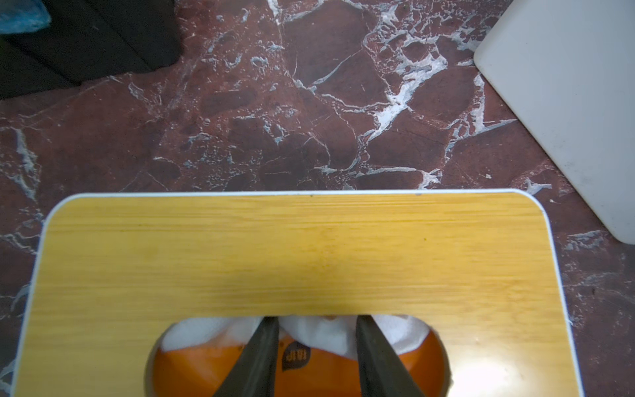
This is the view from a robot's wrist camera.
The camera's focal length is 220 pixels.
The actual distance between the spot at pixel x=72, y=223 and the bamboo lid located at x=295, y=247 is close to 9.3 centimetres.
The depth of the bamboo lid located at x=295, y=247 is 9.0 centimetres.
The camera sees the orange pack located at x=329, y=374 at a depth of 9.5 centimetres.
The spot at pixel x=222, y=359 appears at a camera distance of 9.8 centimetres.
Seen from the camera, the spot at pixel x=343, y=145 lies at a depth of 19.9 centimetres.
